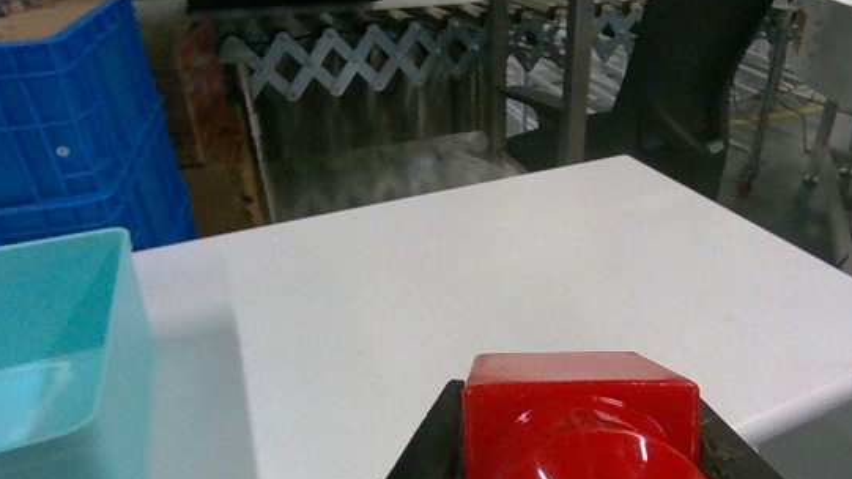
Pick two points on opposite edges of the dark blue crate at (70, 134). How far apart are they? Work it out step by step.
Real span ≈ 15.5 cm
Opposite edges: (41, 42), (90, 195)
Span in pixels = sqrt((90 - 41)^2 + (195 - 42)^2) = 161 px
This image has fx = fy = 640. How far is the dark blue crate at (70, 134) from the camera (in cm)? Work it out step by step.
Depth = focal length * real span / span in pixels = 640 * 15.5 / 161 = 61.6 cm
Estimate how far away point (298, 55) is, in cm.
158.1
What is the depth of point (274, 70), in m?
1.58
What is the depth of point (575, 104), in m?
1.24
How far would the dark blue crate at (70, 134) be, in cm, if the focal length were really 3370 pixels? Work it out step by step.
Depth = focal length * real span / span in pixels = 3370 * 15.5 / 161 = 324.4 cm
